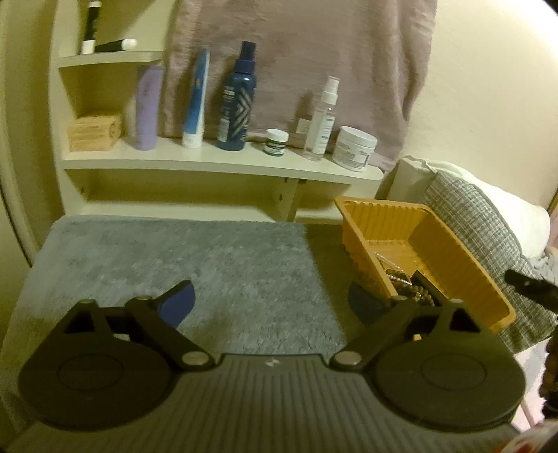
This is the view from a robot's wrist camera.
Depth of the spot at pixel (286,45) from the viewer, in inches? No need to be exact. Estimated at 12 in.
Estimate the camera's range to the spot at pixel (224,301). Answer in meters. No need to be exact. The spot at pixel (224,301) sits about 0.26 m away.
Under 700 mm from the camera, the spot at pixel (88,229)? Yes
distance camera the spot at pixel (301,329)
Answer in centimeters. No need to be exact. The camera is 25 cm from the spot at pixel (301,329).
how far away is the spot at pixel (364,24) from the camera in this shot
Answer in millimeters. It's roughly 297 mm from the lens.
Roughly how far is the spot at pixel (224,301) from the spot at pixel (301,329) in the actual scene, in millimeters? Around 84 mm, point to point.
